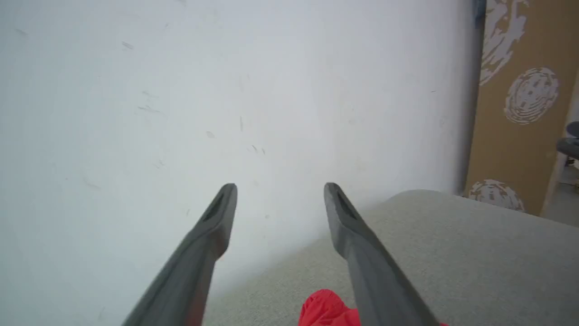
Prompt: What's nearer the camera in this picture, point 121,115 or the brown patterned panel at pixel 520,104?
A) the brown patterned panel at pixel 520,104 B) point 121,115
Response: B)

Prompt: Quick one: depth of point 423,155?
A) 0.77 m B) 0.39 m C) 0.55 m
Response: A)

Prompt: Depth to point 287,152, please.
A) 0.49 m B) 0.23 m
Response: A)

